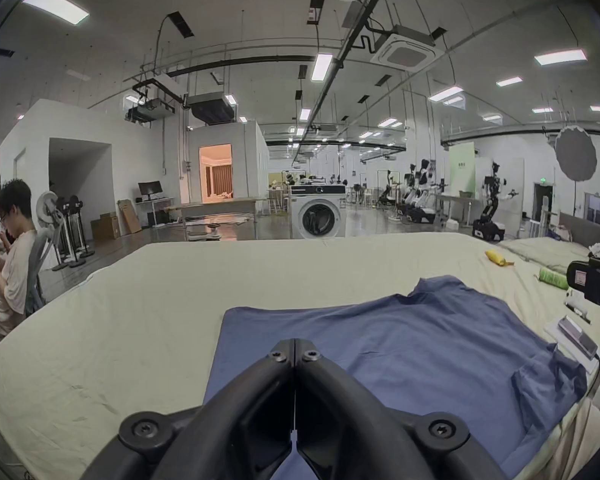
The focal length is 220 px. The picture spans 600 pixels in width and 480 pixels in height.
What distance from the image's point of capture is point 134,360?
0.876 feet

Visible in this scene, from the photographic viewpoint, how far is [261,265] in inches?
29.50

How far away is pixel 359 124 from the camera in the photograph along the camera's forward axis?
8.227 meters

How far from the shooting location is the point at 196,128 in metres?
6.086

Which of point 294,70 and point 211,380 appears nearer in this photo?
point 211,380

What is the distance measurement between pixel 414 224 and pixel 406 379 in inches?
199.06

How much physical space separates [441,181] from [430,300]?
25.279 ft

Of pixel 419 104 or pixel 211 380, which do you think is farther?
pixel 419 104

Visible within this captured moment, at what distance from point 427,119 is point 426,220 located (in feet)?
13.496

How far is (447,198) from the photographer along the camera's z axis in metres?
4.441

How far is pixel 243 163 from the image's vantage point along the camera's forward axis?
6.587m

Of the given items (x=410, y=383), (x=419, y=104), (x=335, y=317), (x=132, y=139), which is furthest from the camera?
(x=419, y=104)

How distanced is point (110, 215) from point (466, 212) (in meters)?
8.938

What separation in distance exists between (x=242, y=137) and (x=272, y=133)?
284.5cm

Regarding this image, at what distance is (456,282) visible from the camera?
19.66 inches

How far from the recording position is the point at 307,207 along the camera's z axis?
221.4cm

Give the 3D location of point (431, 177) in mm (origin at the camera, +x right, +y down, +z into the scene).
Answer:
(3148, -1515, 4419)

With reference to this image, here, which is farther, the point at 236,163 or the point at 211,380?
the point at 236,163

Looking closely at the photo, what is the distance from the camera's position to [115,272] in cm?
61.9

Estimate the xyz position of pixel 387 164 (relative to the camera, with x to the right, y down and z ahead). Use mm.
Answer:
(3616, -3146, 8107)

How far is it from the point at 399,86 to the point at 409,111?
1114 mm

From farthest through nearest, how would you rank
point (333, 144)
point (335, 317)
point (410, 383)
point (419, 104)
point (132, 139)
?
1. point (333, 144)
2. point (419, 104)
3. point (132, 139)
4. point (335, 317)
5. point (410, 383)

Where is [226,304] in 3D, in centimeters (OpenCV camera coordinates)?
(-17.9, 15.7, 49.0)
